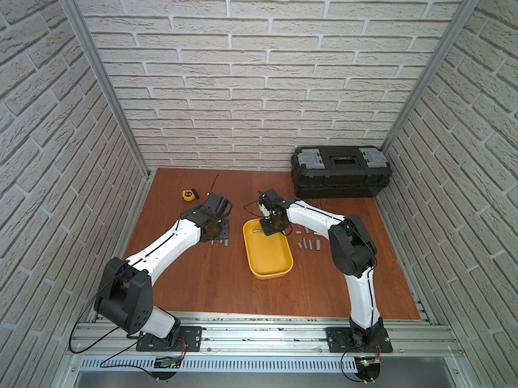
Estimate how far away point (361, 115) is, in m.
1.015
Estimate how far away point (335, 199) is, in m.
1.127
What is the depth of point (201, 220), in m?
0.605
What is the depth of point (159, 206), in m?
1.110
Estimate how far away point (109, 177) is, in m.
0.943
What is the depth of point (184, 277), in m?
0.889
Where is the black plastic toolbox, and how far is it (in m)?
(317, 171), 1.007 m
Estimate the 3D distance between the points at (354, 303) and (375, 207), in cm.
61.5
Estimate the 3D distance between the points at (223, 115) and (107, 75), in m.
0.452
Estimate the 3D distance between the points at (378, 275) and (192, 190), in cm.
86.6
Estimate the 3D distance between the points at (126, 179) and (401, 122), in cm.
123.6
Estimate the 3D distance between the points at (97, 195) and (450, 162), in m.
1.231
